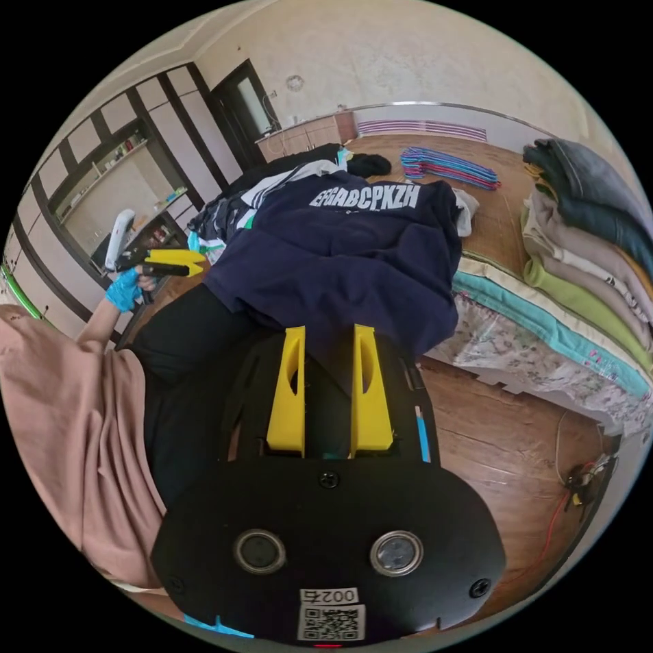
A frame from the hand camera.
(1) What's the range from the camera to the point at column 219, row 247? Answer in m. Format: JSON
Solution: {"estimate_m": 0.807}
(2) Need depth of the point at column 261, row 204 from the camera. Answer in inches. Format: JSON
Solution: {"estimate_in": 21.7}
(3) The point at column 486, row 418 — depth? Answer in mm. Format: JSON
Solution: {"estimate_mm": 629}
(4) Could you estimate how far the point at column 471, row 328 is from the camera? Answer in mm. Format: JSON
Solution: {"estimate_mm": 397}
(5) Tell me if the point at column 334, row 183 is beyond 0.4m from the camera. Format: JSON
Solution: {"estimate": true}
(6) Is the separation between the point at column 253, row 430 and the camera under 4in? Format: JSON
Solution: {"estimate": true}
